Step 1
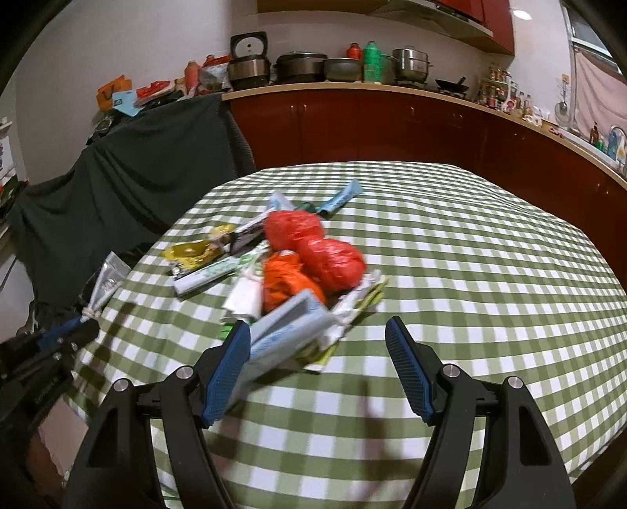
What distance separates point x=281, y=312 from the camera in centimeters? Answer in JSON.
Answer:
{"estimate_cm": 12.8}
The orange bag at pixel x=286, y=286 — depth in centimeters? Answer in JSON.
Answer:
{"estimate_cm": 15.7}
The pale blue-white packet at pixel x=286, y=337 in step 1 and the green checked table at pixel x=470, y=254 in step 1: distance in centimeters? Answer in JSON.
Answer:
{"estimate_cm": 22.2}
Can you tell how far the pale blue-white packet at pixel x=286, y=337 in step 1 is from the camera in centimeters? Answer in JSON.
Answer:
{"estimate_cm": 12.6}
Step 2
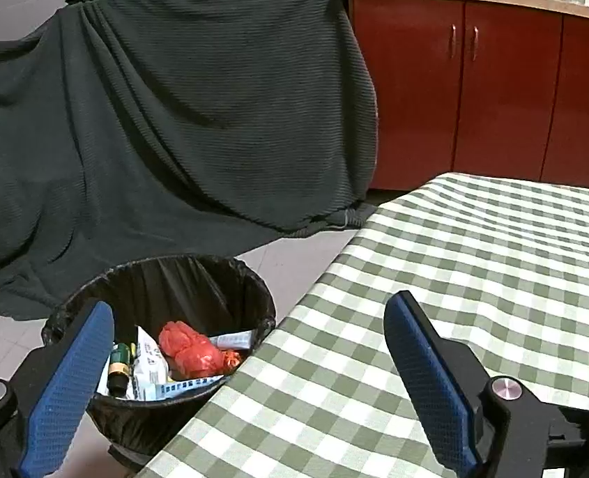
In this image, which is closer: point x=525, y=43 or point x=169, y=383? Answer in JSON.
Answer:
{"estimate": "point x=169, y=383"}
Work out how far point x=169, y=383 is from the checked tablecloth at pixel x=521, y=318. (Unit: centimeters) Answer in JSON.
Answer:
{"estimate_cm": 33.5}
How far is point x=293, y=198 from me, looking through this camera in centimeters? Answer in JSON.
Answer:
{"estimate_cm": 141.0}
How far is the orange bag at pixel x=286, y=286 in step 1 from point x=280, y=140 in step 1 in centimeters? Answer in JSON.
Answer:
{"estimate_cm": 123.6}
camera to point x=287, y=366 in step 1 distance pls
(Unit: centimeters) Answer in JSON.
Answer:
{"estimate_cm": 14.9}
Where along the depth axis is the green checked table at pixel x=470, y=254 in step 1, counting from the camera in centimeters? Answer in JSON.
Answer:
{"estimate_cm": 23.2}
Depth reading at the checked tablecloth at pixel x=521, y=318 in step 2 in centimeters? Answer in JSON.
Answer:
{"estimate_cm": 28.7}
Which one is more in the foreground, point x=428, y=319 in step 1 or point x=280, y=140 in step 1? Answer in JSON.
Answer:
{"estimate": "point x=428, y=319 in step 1"}
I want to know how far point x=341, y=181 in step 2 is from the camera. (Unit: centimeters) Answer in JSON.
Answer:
{"estimate_cm": 139.8}
